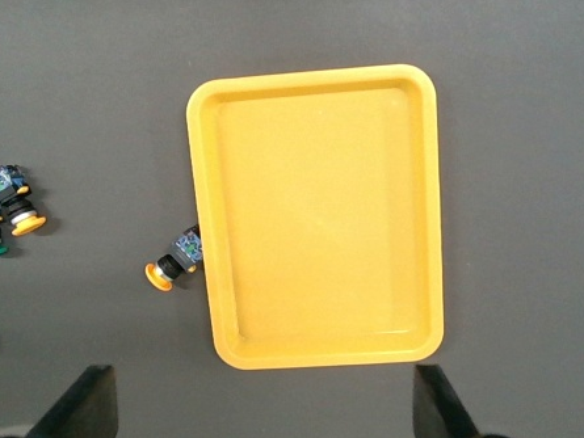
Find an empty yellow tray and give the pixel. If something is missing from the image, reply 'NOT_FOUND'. <318, 217>
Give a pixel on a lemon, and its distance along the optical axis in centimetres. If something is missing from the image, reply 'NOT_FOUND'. NOT_FOUND
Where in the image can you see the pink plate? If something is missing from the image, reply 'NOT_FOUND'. NOT_FOUND
